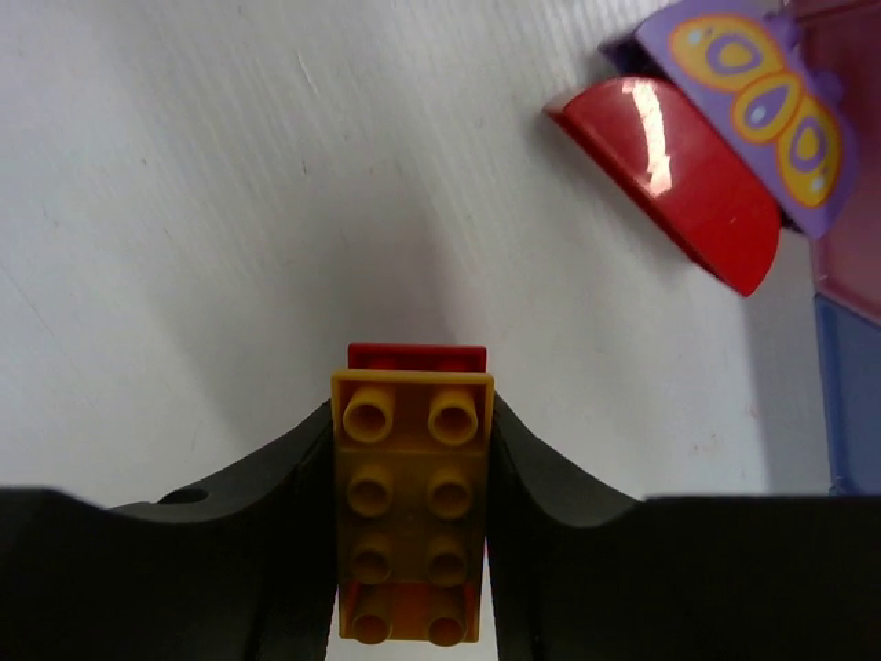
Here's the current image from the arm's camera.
Which image direction, left or right, takes a centred tool away from the red half-round lego near x=640, y=130?
=> Left
Suppose the robot spins its wrist half a turn around the camera's viewing axis. Would the red half-round lego near x=640, y=130 then appear right or left of the yellow studded lego near x=410, y=430?
=> Left
